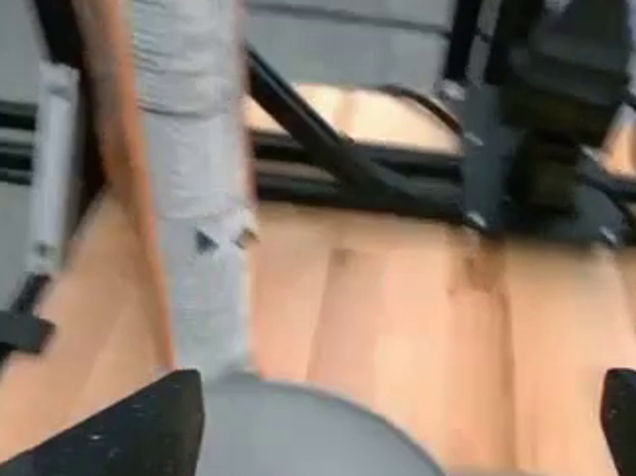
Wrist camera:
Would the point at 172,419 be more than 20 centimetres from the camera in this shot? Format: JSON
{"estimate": false}
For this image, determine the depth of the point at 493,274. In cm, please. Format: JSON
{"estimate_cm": 50.1}
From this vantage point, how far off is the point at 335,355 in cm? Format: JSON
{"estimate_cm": 44.0}
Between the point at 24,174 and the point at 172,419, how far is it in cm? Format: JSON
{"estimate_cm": 53.5}
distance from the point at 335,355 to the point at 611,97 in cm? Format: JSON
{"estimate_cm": 25.6}
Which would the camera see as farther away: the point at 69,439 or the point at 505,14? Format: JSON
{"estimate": "point at 505,14"}
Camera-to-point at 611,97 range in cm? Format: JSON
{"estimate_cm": 42.9}
